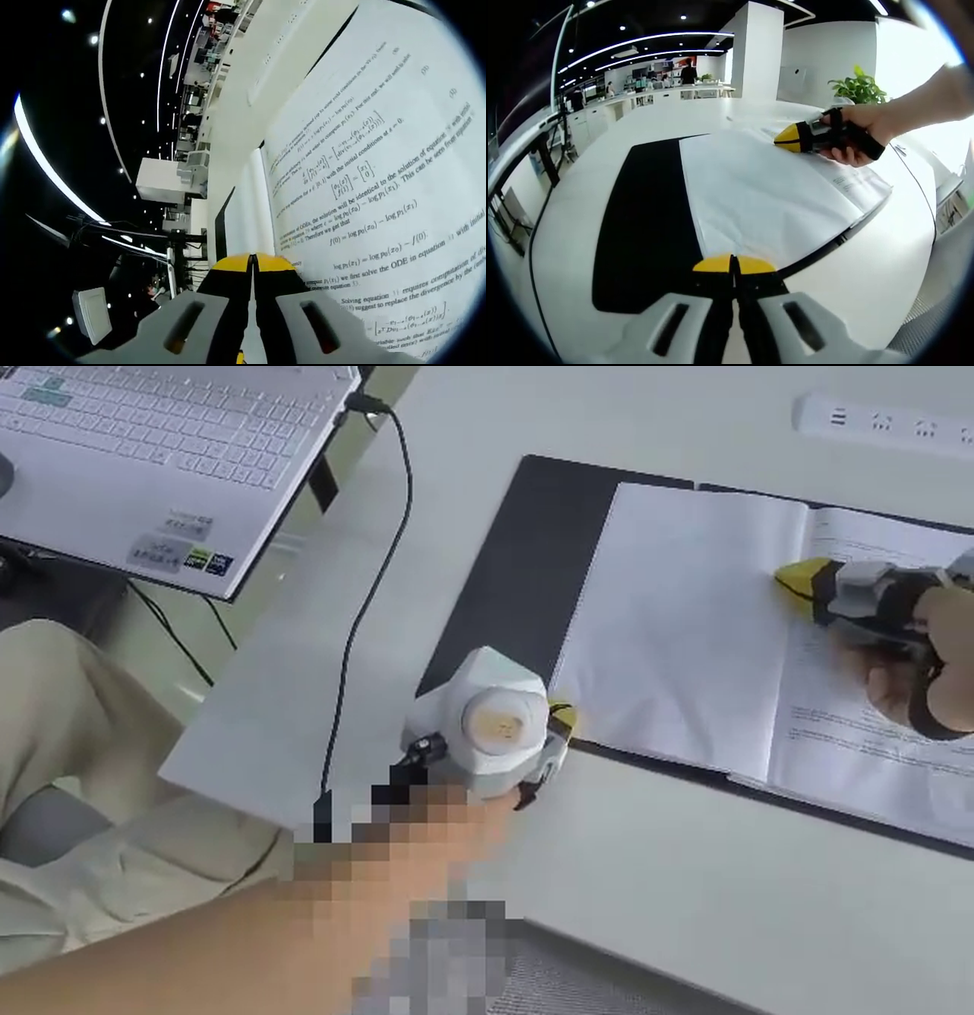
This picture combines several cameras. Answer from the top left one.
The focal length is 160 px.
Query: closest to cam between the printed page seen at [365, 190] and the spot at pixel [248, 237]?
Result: printed page seen at [365, 190]
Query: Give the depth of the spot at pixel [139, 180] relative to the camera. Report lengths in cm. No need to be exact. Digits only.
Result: 373
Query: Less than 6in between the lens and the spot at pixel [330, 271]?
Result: yes
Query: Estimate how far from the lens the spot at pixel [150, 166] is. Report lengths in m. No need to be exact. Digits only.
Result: 3.98
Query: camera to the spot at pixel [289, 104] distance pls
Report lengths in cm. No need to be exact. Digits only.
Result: 11
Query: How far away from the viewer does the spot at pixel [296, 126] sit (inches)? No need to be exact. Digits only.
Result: 4
